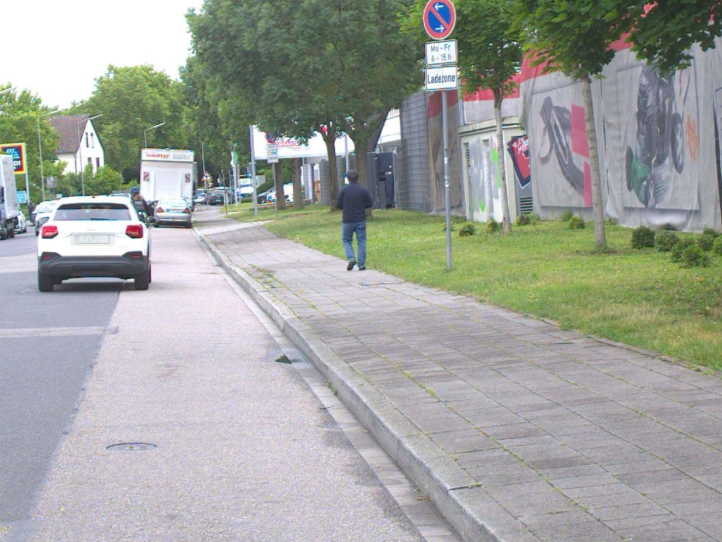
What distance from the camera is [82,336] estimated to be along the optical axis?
73.0 ft

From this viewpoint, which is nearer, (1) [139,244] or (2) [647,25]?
(2) [647,25]

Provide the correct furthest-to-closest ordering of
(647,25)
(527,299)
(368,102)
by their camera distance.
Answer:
(368,102)
(527,299)
(647,25)

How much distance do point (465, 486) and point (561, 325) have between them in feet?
28.7

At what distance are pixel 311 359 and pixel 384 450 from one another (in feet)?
20.0

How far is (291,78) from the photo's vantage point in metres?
59.2

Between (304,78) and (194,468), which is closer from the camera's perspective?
(194,468)

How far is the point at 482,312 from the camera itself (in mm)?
20947

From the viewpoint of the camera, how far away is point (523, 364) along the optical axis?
1537 centimetres

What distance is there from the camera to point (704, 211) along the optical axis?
3510cm

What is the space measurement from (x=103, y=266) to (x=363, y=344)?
14.6 metres

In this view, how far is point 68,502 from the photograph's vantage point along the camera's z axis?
1016cm

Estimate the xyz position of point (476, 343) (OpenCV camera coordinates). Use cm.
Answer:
(97, 61, 1760)

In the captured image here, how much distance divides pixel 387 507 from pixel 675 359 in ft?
16.4

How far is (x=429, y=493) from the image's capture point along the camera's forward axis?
10474 mm

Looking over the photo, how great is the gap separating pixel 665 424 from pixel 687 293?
355 inches

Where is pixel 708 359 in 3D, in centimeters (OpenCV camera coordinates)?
(235, 59, 1415)

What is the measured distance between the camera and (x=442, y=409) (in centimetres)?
1301

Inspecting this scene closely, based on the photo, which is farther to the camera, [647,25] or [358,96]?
[358,96]

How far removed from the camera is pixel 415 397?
13829 mm

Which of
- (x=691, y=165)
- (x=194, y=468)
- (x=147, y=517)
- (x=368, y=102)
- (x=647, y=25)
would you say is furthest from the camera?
(x=368, y=102)

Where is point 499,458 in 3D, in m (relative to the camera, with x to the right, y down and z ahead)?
(0.70, 0.95, 10.62)

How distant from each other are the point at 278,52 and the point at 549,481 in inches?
2000
